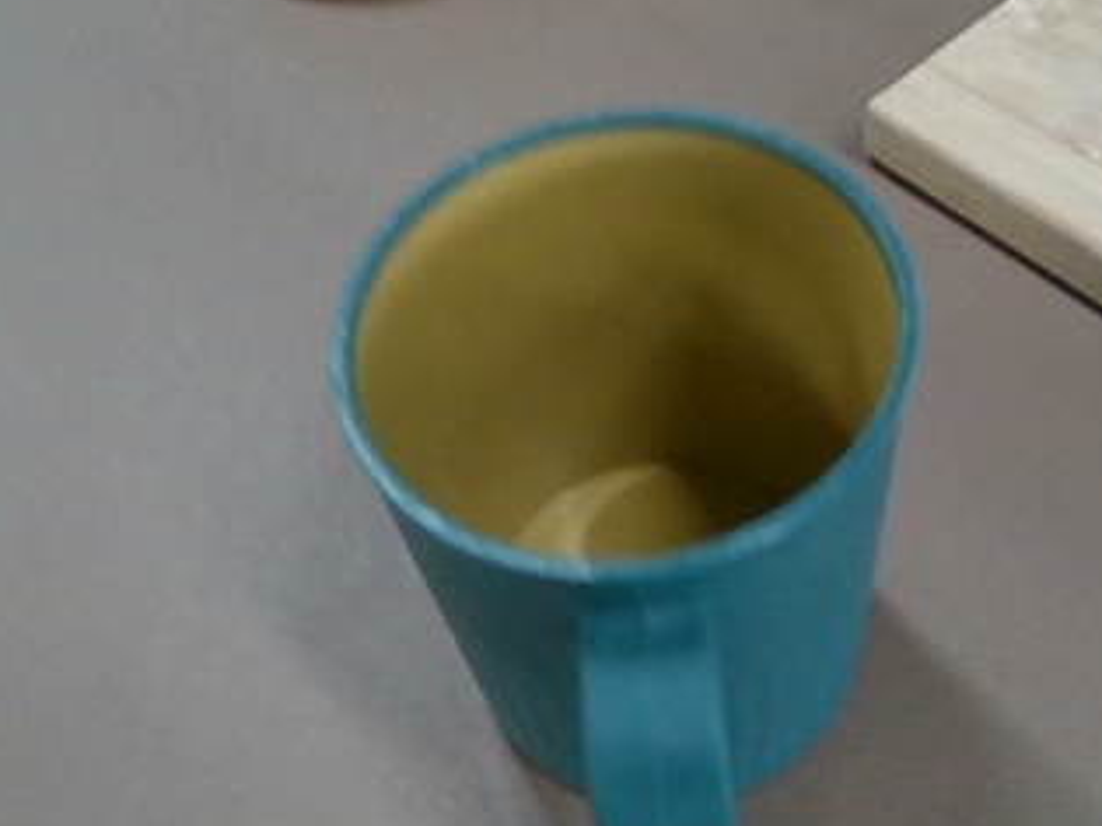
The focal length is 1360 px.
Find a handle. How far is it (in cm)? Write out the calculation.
Position in the image: (652, 701)
Opposite edges: (589, 777), (728, 763)
Size in the image = sqrt((728 - 589)**2 + (777 - 763)**2) = 140 px
True size ~ 1.7 cm
Depth = focal length * true size / size in the image = 1360 * 1.7 / 140 = 16.5 cm
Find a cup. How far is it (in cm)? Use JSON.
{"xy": [620, 358], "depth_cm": 26.0}
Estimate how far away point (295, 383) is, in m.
0.315
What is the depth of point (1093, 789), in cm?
24.1
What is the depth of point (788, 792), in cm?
24.7
